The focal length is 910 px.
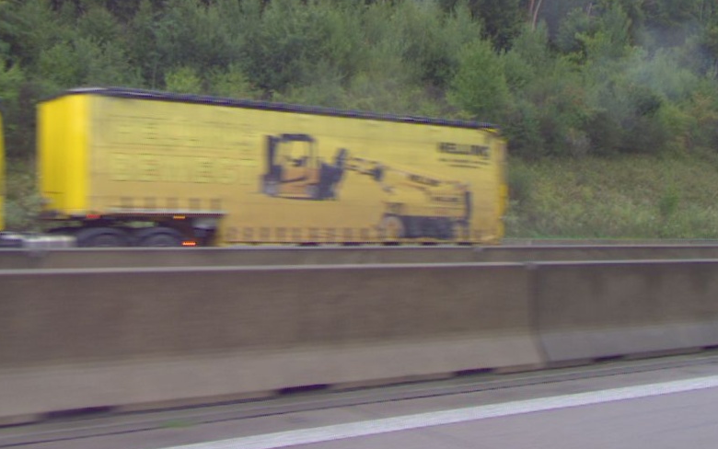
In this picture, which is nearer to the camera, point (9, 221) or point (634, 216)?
point (9, 221)

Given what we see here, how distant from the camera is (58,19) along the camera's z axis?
54.8 m

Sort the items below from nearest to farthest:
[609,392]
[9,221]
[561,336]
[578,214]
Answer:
1. [609,392]
2. [561,336]
3. [9,221]
4. [578,214]

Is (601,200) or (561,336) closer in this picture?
(561,336)

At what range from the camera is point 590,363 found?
32.0ft

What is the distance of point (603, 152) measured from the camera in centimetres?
6060

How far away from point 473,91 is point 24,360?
153ft

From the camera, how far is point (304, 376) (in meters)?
7.61

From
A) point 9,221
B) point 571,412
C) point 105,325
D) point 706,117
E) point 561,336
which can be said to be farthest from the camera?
point 706,117

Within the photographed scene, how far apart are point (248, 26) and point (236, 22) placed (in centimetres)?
103

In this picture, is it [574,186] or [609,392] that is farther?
[574,186]

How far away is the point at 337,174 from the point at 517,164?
6779 mm

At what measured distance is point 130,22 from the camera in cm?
6385

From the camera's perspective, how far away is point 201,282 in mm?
7047

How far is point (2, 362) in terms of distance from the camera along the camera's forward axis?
5.96 meters

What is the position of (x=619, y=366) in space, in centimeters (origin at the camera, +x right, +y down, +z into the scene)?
(249, 133, 950)

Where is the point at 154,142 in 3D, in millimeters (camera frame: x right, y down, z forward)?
(-4496, -1737, 19505)

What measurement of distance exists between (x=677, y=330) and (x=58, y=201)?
39.6ft

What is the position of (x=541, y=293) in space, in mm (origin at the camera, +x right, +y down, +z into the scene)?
(1815, 679, 9782)

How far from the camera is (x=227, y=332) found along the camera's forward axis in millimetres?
7201

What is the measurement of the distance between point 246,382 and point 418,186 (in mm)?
17899

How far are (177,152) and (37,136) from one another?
3.28 meters

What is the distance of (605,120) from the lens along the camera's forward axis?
5945cm
